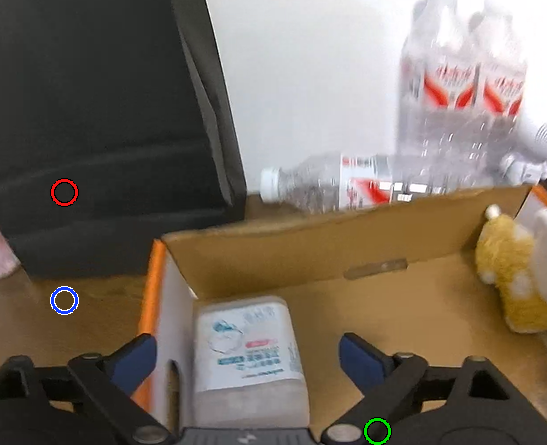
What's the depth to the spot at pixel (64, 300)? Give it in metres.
0.273

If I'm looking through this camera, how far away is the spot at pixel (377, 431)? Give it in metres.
0.058

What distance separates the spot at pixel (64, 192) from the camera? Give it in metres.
0.235

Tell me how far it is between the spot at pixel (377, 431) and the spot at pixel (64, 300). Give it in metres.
0.315

